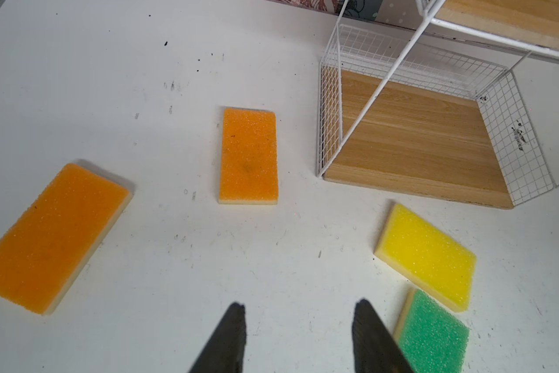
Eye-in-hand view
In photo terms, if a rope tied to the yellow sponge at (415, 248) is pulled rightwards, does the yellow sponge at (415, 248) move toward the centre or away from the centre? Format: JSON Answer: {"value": "away from the centre"}
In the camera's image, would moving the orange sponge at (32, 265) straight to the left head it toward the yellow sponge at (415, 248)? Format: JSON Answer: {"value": "no"}
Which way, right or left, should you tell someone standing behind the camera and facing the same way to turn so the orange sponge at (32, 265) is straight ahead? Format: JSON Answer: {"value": "left"}
